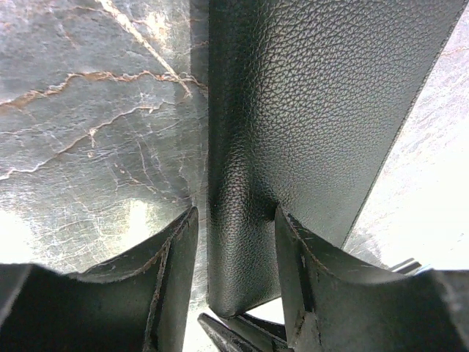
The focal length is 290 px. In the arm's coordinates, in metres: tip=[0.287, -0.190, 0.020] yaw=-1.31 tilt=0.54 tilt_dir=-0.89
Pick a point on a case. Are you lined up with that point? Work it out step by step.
Case: pixel (307, 110)
Spot straight below the gripper: (235, 212)
Error right in the picture: about 0.033 m
Error up in the picture: about 0.052 m
Picture right, in the arm's axes = (cos(yaw), sin(yaw)) = (cos(-1.31), sin(-1.31)) = (0.258, -0.966)
Picture up, in the arm's axes = (-sin(yaw), cos(yaw)) = (0.966, 0.258)
Move = error right * picture right + error up * picture up = 0.033 * (0.258, -0.966) + 0.052 * (0.966, 0.258) = (0.059, -0.018) m
New position = tip + move = (0.287, -0.190) + (0.059, -0.018) = (0.346, -0.208) m
Distance to move = sqrt(0.059^2 + (-0.018)^2) = 0.062 m
Lined up (within 0.02 m)? 0.062 >= 0.02, so no
